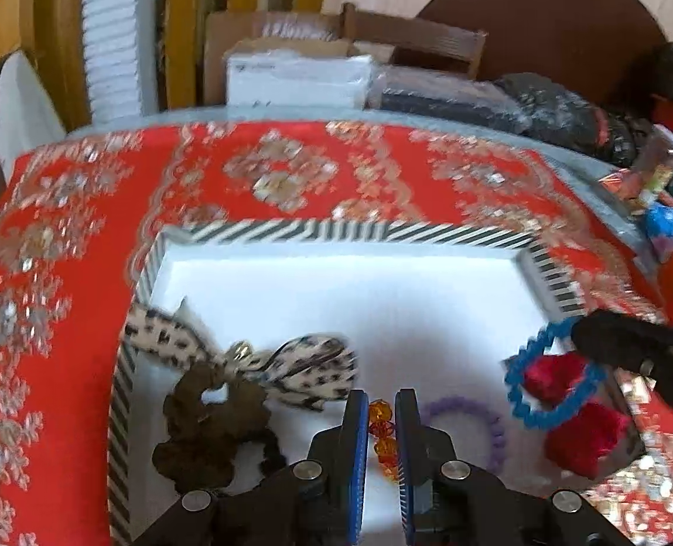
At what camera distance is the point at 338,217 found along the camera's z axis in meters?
0.342

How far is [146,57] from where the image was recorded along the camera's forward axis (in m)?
0.840

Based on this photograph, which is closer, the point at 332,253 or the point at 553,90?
the point at 332,253

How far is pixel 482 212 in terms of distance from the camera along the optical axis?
0.385 meters

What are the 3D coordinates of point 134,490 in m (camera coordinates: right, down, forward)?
(-0.114, 0.111, 0.145)

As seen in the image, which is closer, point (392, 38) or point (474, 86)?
point (474, 86)

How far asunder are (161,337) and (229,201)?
7.49 inches

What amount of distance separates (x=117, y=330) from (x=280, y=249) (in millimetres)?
143

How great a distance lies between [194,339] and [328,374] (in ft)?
0.267

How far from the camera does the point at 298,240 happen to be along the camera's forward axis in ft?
0.920

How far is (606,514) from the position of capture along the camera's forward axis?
0.509 ft

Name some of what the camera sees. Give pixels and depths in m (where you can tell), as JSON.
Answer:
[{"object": "brown scrunchie", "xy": [211, 430], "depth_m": 0.165}, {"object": "leopard-print bow", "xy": [301, 368], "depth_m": 0.191}, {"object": "blue bead bracelet", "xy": [550, 377]}, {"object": "orange bead bracelet", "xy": [382, 433]}, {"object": "purple bracelet", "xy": [471, 424]}]

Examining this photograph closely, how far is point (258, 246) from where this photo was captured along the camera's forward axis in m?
0.277

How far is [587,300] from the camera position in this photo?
0.998 feet

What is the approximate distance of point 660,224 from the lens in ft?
1.359

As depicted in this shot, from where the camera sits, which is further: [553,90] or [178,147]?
[553,90]

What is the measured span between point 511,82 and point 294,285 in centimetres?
76.9

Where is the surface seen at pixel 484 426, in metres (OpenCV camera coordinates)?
(0.094, 0.099, 0.204)
